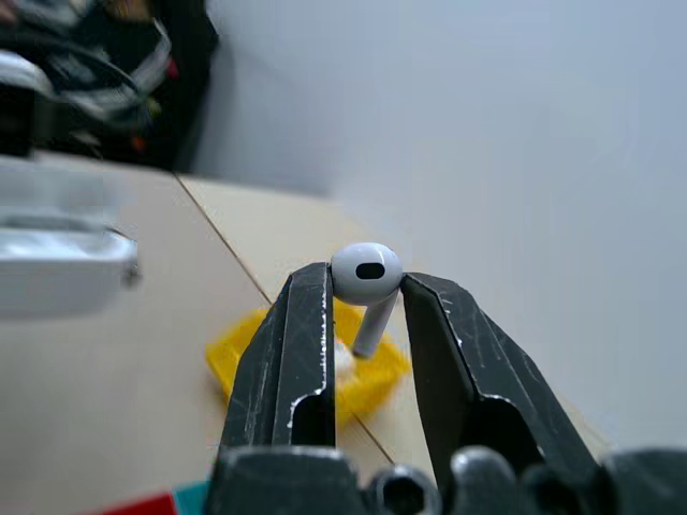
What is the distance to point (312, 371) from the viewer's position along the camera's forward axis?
61 mm

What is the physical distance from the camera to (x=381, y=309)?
0.378ft

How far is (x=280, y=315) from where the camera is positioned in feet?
0.237

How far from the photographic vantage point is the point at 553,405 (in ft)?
0.197

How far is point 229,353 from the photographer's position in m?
0.375

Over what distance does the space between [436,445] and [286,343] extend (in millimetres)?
30

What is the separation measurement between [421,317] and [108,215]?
12.1 cm

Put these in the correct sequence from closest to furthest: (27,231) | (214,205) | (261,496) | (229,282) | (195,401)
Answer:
(261,496) < (27,231) < (195,401) < (229,282) < (214,205)

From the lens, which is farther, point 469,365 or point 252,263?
point 252,263

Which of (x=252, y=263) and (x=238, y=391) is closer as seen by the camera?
(x=238, y=391)

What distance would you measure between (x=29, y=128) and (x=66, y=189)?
0.285 ft

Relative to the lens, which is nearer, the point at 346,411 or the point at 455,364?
the point at 455,364

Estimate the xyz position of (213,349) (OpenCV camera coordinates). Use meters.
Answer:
(-0.111, 0.083, 0.377)

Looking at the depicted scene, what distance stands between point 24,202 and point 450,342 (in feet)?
0.452

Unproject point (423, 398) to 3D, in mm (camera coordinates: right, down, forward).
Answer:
(15, 26, 76)

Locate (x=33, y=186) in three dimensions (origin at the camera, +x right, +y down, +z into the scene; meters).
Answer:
(-0.098, -0.022, 0.136)

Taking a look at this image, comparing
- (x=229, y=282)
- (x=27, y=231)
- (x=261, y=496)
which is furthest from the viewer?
(x=229, y=282)

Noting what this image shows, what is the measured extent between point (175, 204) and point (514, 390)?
25.14 inches

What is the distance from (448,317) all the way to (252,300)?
46.0 centimetres

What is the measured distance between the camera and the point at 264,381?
0.061m

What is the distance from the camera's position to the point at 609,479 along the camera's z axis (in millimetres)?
47

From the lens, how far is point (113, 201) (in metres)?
0.151

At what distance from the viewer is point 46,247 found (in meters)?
0.132
